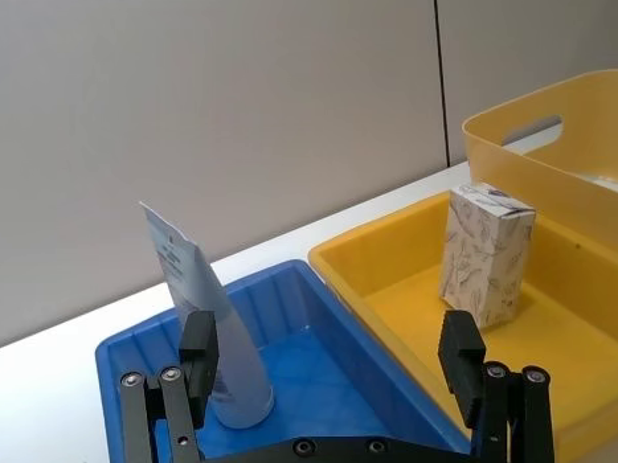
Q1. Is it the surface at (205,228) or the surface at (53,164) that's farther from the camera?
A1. surface at (205,228)

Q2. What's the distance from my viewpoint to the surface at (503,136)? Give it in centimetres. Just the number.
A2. 50.1

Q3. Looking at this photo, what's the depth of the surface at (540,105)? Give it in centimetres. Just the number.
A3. 51.3

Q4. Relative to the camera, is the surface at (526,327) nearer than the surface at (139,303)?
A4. yes

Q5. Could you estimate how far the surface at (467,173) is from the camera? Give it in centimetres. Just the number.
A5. 64.4

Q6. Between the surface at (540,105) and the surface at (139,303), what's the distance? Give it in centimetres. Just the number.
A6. 44.1

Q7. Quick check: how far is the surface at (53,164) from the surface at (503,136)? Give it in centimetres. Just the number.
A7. 40.8

